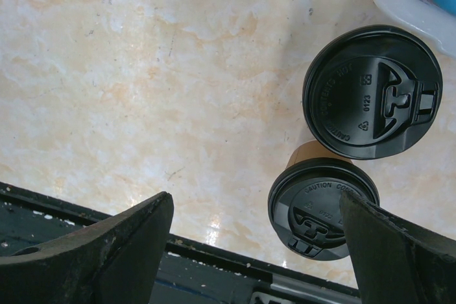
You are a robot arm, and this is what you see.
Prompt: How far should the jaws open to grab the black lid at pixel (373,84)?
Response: 8.5 cm

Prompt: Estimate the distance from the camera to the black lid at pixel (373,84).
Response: 17.5 cm

